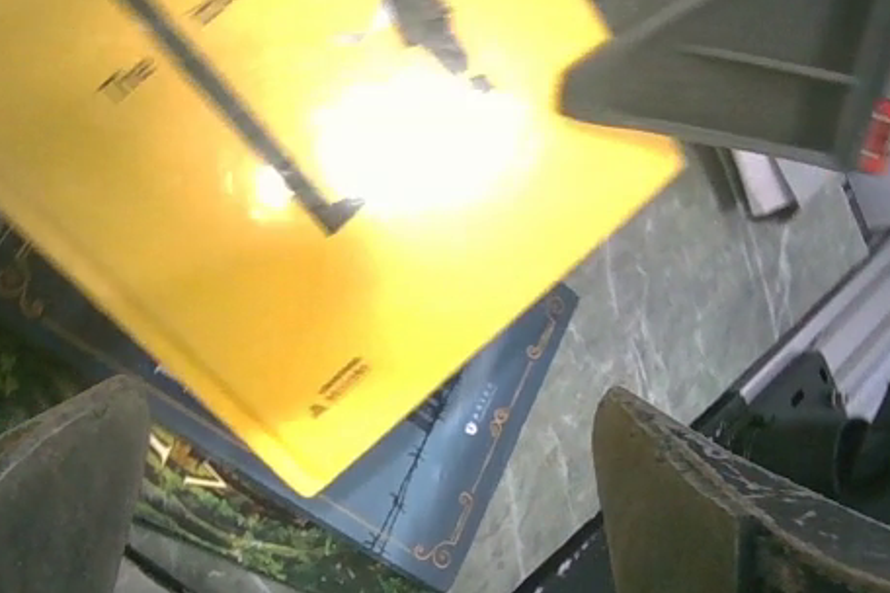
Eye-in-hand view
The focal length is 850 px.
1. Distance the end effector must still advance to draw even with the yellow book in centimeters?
10.0
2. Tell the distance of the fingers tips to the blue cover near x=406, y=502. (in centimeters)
19.1
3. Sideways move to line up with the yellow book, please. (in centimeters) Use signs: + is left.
3.9
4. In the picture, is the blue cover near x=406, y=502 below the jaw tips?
yes
